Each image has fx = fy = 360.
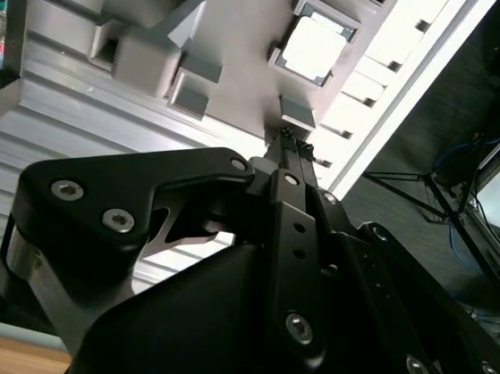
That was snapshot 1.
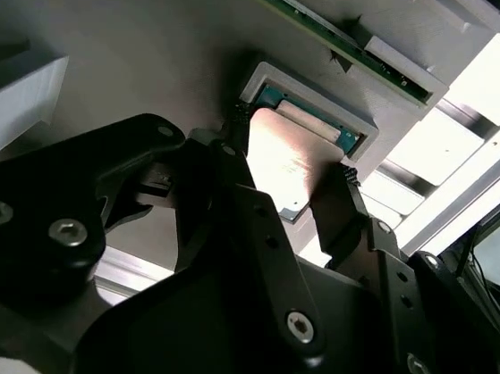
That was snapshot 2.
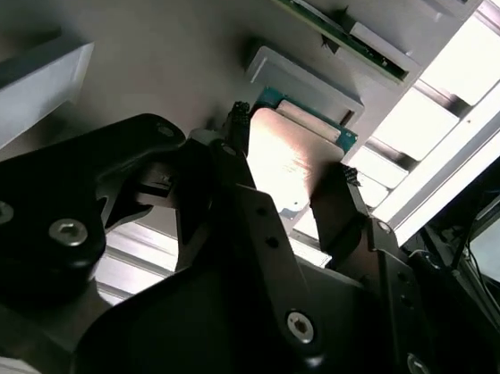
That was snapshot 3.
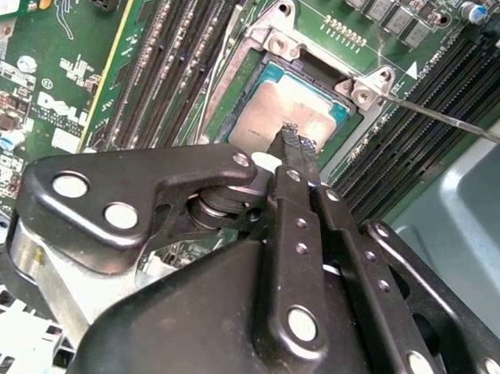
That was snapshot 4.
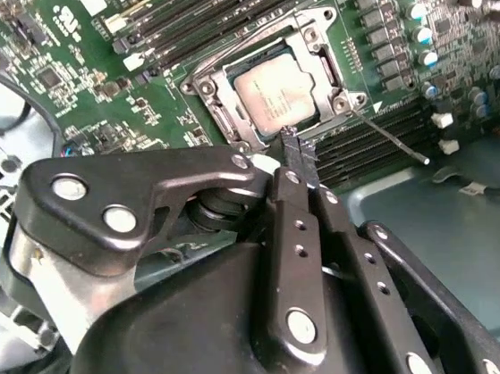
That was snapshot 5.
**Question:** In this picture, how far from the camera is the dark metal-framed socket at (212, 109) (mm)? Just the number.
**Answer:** 225

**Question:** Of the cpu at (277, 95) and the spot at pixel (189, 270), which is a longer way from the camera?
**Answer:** cpu at (277, 95)

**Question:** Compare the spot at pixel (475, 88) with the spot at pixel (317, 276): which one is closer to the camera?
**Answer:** spot at pixel (317, 276)

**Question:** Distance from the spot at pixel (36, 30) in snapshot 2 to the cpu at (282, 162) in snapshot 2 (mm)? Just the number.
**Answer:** 110

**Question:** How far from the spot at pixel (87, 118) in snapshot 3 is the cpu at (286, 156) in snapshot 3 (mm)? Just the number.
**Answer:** 111

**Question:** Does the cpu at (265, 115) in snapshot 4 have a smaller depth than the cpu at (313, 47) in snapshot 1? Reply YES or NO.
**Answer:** YES.

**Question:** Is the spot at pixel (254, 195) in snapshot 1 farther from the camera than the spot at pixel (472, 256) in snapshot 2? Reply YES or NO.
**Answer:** NO.

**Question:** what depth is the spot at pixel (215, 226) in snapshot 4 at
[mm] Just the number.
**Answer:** 111

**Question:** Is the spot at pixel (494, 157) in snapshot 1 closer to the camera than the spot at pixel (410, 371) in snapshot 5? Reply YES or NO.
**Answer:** NO.

